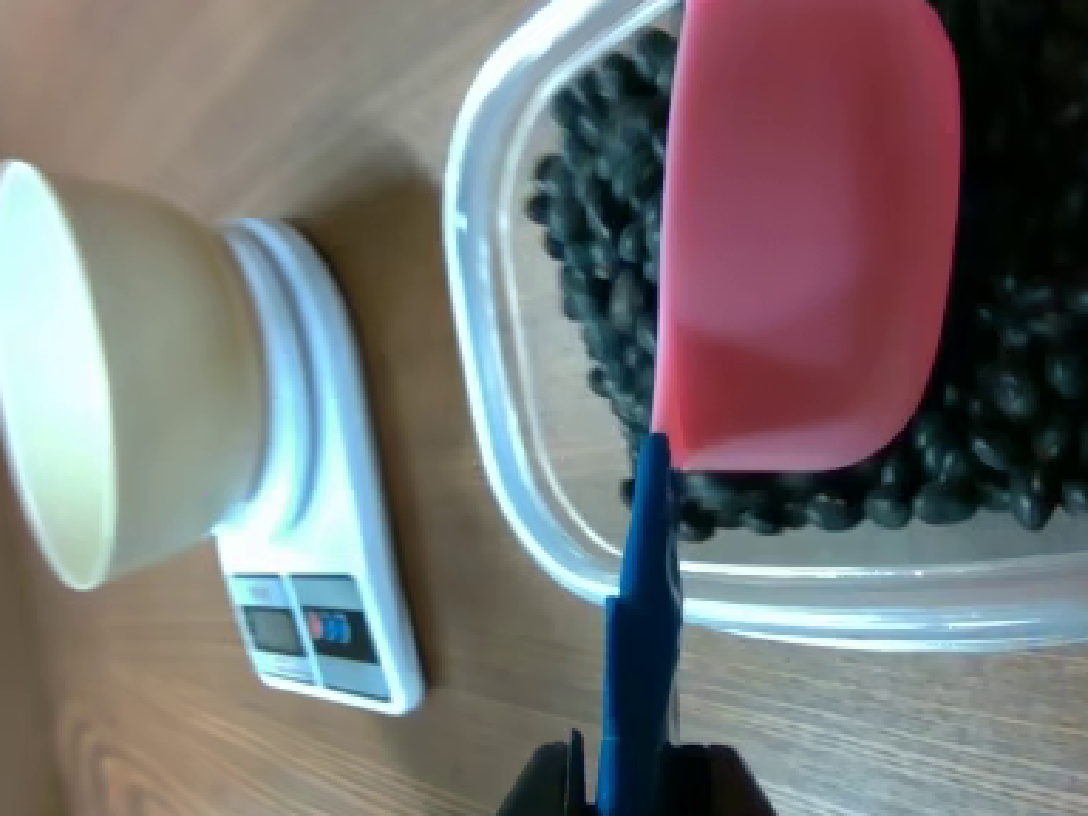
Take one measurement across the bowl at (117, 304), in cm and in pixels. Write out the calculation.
Real span ~ 13.9 cm
Edges: (87, 181), (165, 555)
Span in the image = sqrt((165 - 87)**2 + (555 - 181)**2) = 382 px
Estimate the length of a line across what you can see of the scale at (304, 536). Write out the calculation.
Real span ~ 21.1 cm
Edges: (242, 223), (337, 701)
Span in the image = sqrt((337 - 242)**2 + (701 - 223)**2) = 487 px
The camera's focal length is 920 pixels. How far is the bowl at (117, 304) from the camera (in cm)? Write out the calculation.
Distance = focal length * real span / span in the image = 920 * 13.9 / 382 = 33.5 cm
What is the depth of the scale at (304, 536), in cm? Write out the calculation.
Distance = focal length * real span / span in the image = 920 * 21.1 / 487 = 39.9 cm
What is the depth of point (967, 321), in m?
0.153
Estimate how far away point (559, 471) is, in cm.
19.9
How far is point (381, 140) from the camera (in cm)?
35.1
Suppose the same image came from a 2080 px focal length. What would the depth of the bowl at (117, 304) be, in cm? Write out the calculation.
Distance = focal length * real span / span in the image = 2080 * 13.9 / 382 = 75.7 cm
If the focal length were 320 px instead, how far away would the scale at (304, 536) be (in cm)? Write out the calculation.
Distance = focal length * real span / span in the image = 320 * 21.1 / 487 = 13.9 cm
